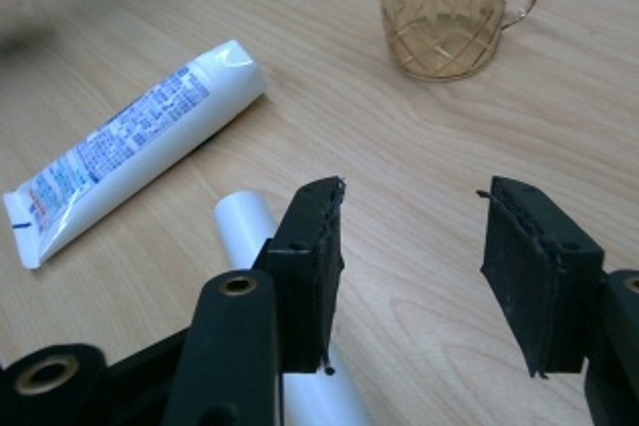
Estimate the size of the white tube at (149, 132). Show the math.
True span ≈ 15.7 cm
Edges: (14, 235), (251, 57)
Span in the image = √((251 − 14)² + (235 − 57)²) = 296 px
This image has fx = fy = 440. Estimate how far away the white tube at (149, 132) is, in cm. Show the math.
Depth = focal length × true span / span in the image = 440 × 15.7 / 296 = 23.3 cm
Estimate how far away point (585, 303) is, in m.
0.07
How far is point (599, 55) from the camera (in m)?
0.26
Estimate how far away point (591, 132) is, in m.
0.23
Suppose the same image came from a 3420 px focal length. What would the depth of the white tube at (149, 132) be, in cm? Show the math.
Depth = focal length × true span / span in the image = 3420 × 15.7 / 296 = 181.4 cm
